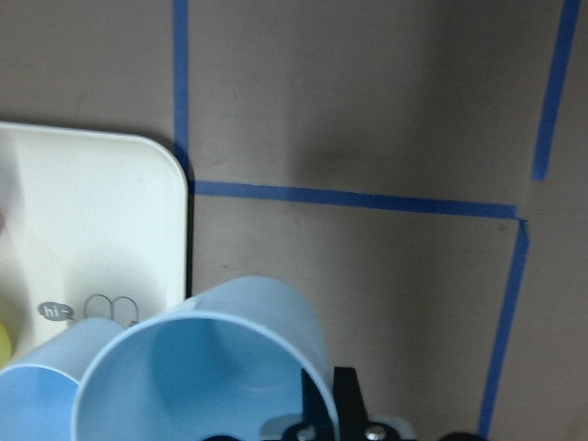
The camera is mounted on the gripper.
* **measured distance the surface at (83, 435) to the surface at (458, 27):** 29.0 cm
* **depth at the surface at (462, 130):** 30.2 cm
* **the surface at (177, 205) z distance from camera:** 32.4 cm
* **camera-to-surface at (83, 435) distance:** 13.9 cm
* **depth at the surface at (6, 331):** 36.1 cm
* **depth to the surface at (458, 27):** 28.6 cm
